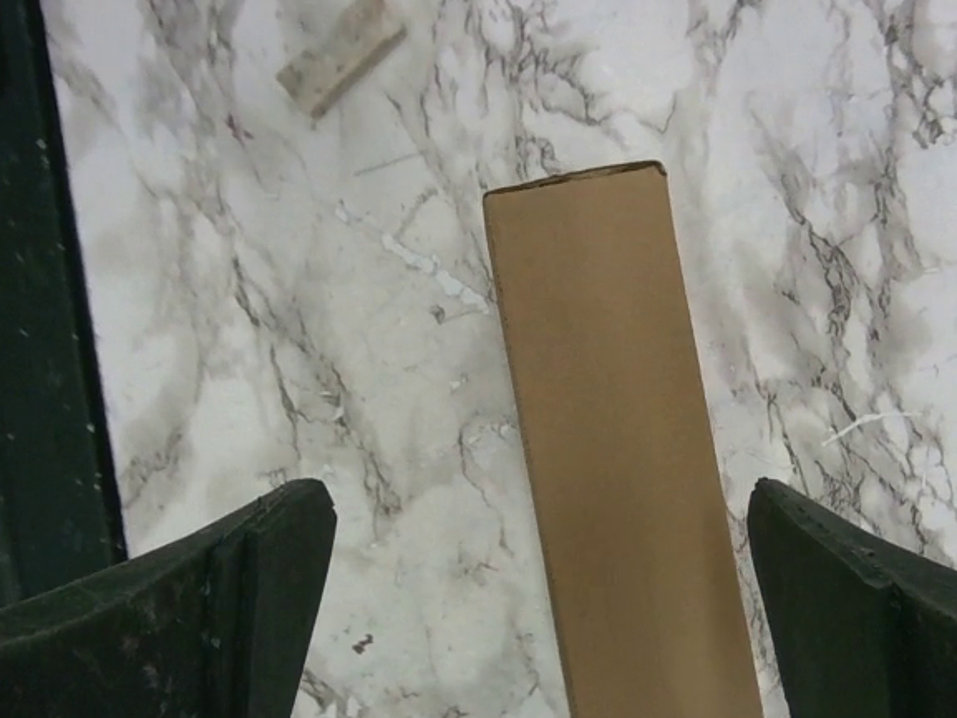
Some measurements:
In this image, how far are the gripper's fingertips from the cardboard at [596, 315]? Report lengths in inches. 2.5 in
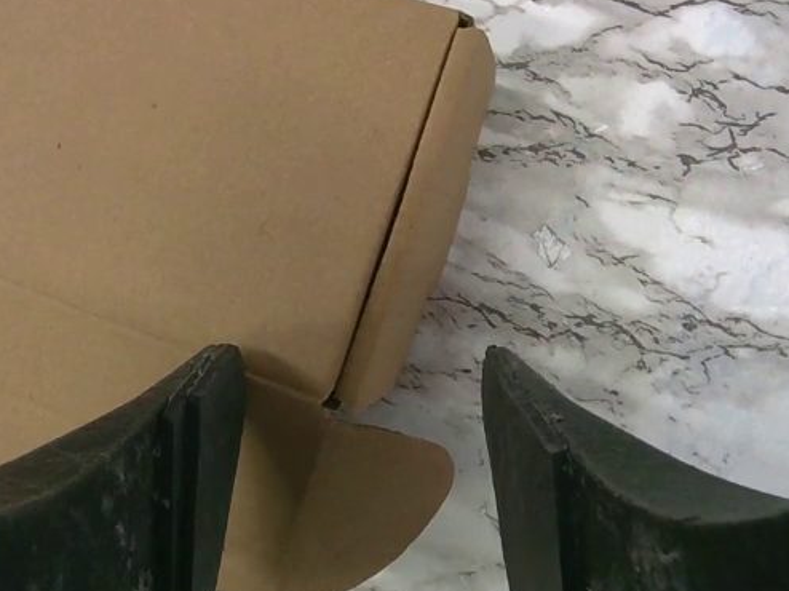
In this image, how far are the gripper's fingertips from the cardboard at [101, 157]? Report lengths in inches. 3.1 in
